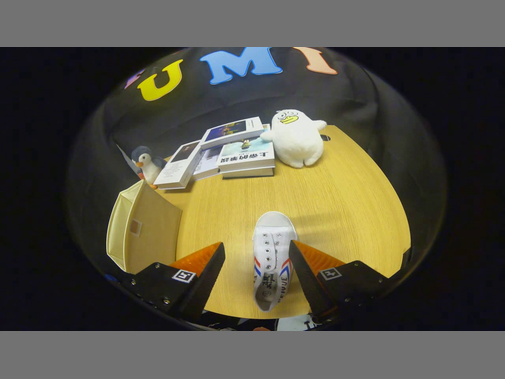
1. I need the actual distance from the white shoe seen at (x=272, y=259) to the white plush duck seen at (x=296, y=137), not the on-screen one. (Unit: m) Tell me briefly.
0.320 m or so.
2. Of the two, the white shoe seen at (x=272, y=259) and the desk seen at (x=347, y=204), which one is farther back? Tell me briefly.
That's the desk.
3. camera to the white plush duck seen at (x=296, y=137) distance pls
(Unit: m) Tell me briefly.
Roughly 0.294 m from the viewpoint.
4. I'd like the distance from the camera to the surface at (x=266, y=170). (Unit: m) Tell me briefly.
The surface at (x=266, y=170) sits about 0.353 m away.
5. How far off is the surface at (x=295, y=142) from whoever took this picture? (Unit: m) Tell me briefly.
It's roughly 0.300 m from the lens.
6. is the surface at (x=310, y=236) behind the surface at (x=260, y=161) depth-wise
No.
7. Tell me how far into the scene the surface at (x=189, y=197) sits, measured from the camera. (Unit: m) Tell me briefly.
About 0.394 m.
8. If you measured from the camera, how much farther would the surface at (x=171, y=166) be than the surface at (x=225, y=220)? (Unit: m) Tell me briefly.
My estimate is 0.104 m.
